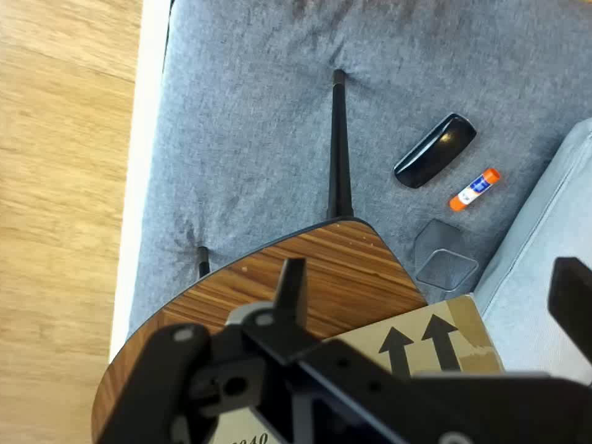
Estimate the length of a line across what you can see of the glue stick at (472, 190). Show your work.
Actual size ≈ 10.7 cm
Endpoints: (451, 208), (496, 171)
Size in pixels = √((496 - 451)² + (208 - 171)²) = 58 px
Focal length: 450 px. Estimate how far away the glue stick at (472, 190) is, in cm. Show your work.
Distance from the camera = focal length · actual size / size in pixels = 450 · 10.7 / 58 = 83.0 cm
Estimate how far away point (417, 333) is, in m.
0.333
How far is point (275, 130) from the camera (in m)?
0.791
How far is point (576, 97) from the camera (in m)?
0.795
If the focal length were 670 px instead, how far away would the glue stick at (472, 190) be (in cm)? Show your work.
Distance from the camera = focal length · actual size / size in pixels = 670 · 10.7 / 58 = 123.6 cm
